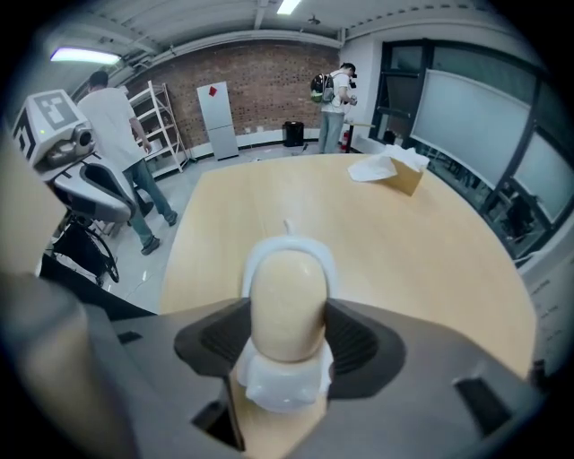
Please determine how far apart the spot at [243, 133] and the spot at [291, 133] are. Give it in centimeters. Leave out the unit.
72.0

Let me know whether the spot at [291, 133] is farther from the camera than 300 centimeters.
no

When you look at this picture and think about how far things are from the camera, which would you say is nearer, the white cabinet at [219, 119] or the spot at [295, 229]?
spot at [295, 229]

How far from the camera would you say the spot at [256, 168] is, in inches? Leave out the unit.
10.7

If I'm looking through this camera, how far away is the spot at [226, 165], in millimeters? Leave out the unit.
1548

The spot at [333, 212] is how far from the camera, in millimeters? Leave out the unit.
180

